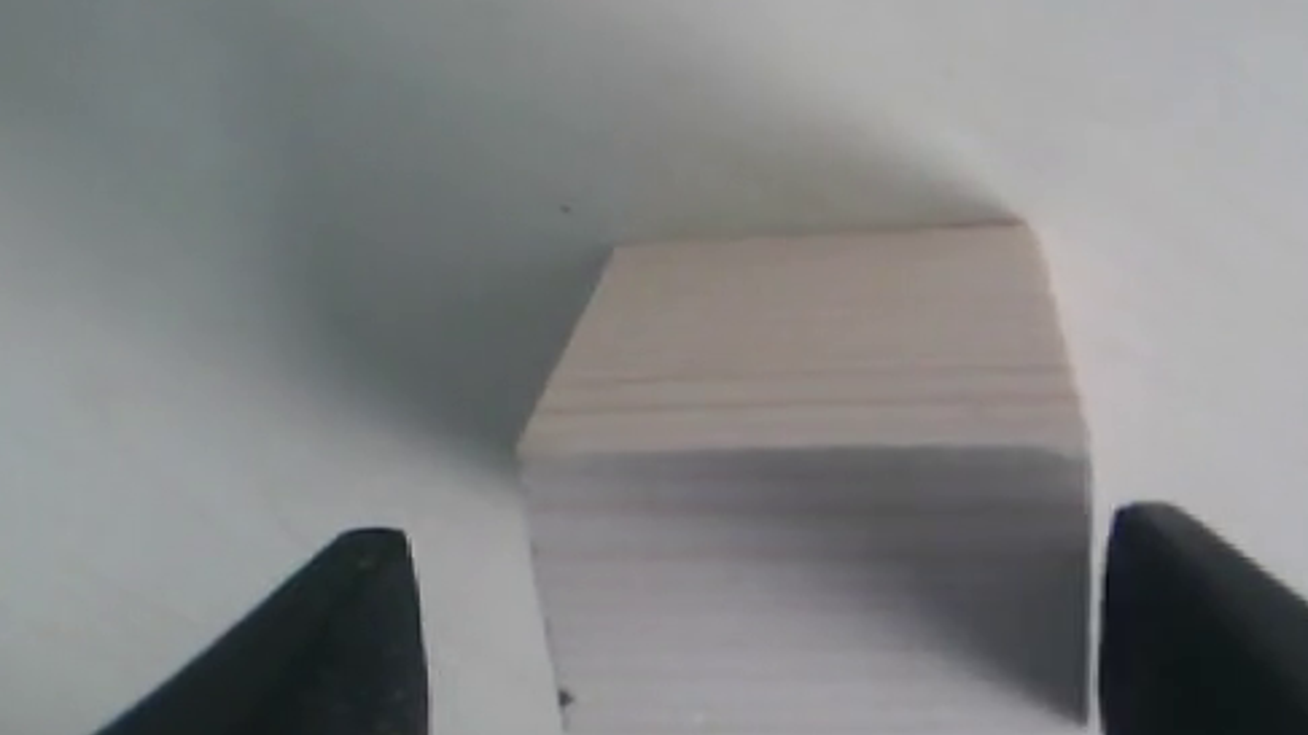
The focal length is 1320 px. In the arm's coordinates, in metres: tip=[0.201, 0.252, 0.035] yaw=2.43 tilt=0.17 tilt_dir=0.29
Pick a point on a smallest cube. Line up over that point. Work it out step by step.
Smallest cube: pixel (806, 453)
Spot straight below the gripper: (756, 620)
Offset right in the picture ≈ 0.004 m
Offset up in the picture ≈ 0.022 m
Picture right, in the arm's axes = (cos(yaw), sin(yaw)) = (cos(2.43), sin(2.43)) = (-0.757, 0.653)
Picture up, in the arm's axes = (-sin(yaw), cos(yaw)) = (-0.653, -0.757)
Move = offset right × picture right + offset up × picture up = 0.004 × (-0.757, 0.653) + 0.022 × (-0.653, -0.757) = (-0.017, -0.014) m
New position = tip + move = (0.201, 0.252) + (-0.017, -0.014) = (0.184, 0.238) m
Distance to move = √((-0.017)² + (-0.014)²) = 0.022 m
Already lined up (within 0.02 m)? 0.022 ≥ 0.02, so no
